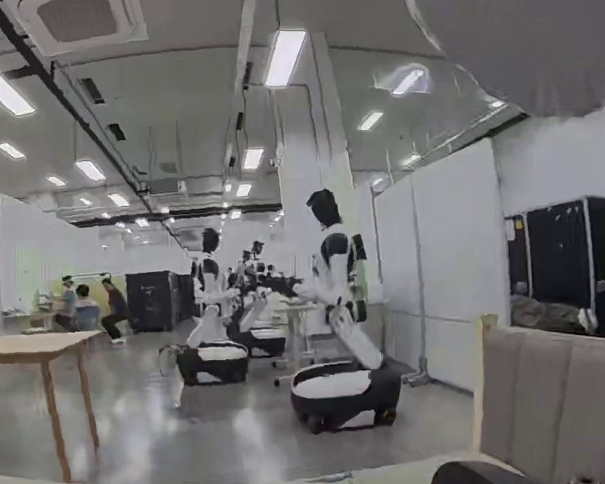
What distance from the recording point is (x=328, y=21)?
586.1 cm

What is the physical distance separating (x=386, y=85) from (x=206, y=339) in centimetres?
643.7

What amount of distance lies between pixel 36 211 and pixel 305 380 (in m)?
7.220

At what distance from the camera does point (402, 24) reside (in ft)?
19.741

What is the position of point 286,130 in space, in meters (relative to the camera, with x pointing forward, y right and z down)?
(6.173, -0.216, -1.832)

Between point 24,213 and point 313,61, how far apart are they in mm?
6302

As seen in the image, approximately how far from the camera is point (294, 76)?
624.9 centimetres

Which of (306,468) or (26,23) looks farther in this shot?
(26,23)

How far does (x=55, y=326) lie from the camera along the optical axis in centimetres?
555.7

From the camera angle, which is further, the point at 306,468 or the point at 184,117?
the point at 184,117

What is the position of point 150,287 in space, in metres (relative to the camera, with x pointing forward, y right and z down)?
(7.650, -3.215, 0.953)

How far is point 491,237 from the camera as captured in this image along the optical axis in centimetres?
244.4

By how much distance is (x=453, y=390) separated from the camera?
2844 millimetres

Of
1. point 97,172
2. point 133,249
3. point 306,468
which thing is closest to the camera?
point 306,468

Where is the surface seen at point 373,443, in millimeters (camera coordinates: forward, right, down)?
(2031, 462, 1143)

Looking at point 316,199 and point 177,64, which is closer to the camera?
point 316,199

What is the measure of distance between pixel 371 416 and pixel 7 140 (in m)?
8.949

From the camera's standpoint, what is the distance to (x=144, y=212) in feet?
27.223

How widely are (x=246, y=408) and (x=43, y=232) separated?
677.0 cm

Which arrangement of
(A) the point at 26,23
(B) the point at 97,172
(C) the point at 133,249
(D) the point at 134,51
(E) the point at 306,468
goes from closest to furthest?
1. (E) the point at 306,468
2. (A) the point at 26,23
3. (D) the point at 134,51
4. (B) the point at 97,172
5. (C) the point at 133,249

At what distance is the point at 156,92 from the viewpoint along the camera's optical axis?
7177 millimetres

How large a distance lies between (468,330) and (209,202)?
725.2 centimetres

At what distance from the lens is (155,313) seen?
757.1 cm
